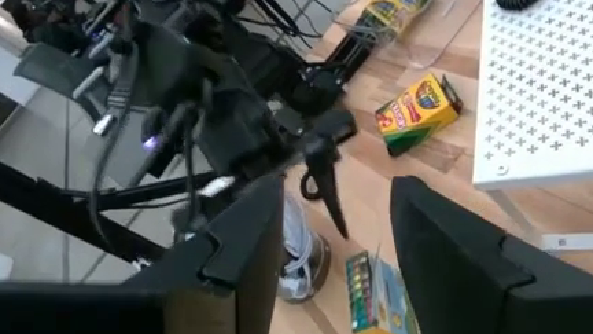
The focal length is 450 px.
Q: Tell me how long the box at [424, 109] is, end to end. Roughly is fine. Use a full sentence.
A: In real life, the box at [424, 109] is about 4 in long.
